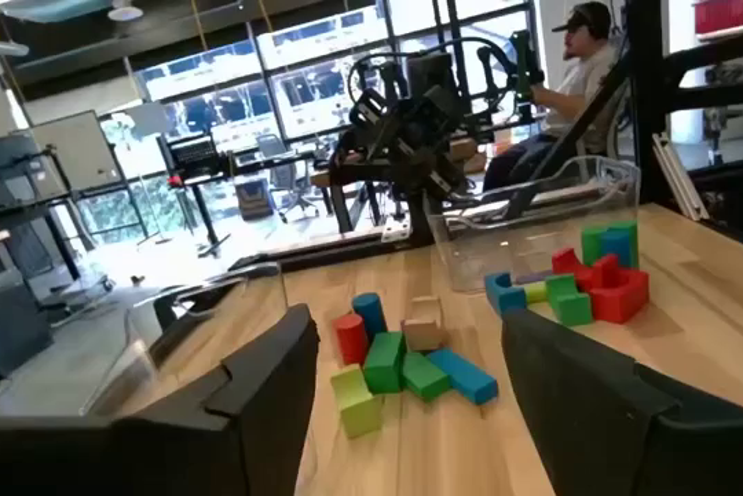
Ignoring sideways offset, the red cylinder is ahead of the fingertips along the tool axis by 28.3 centimeters.
In this image, the red cylinder sits on the gripper's left.
